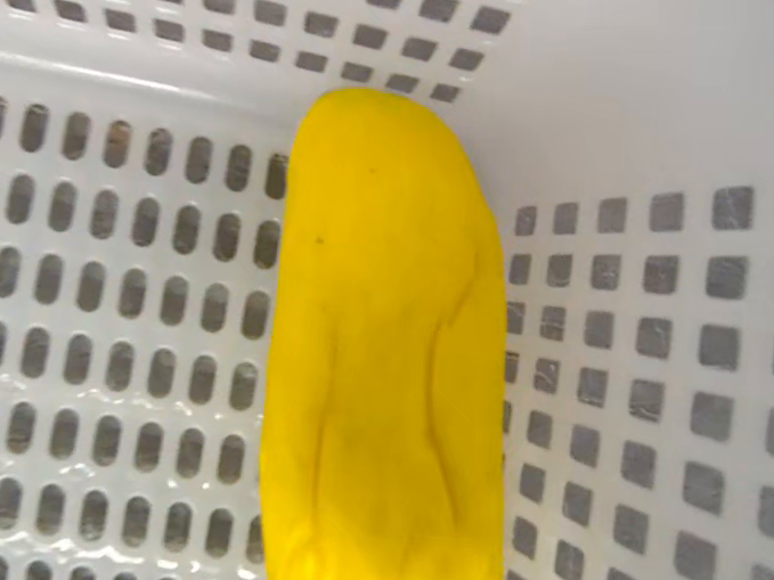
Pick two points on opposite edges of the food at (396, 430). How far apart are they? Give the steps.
Physical span ≈ 4.4 cm
Opposite edges: (264, 429), (500, 432)
Apparent span = √((500 - 264)² + (432 - 429)²) = 236 px
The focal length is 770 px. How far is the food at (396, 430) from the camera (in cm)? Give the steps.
Depth = focal length · physical span / apparent span = 770 · 4.4 / 236 = 14.4 cm
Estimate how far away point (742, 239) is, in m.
0.108
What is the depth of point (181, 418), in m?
0.179
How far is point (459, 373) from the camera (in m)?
0.142
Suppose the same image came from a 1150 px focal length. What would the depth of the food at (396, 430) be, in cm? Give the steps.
Depth = focal length · physical span / apparent span = 1150 · 4.4 / 236 = 21.4 cm
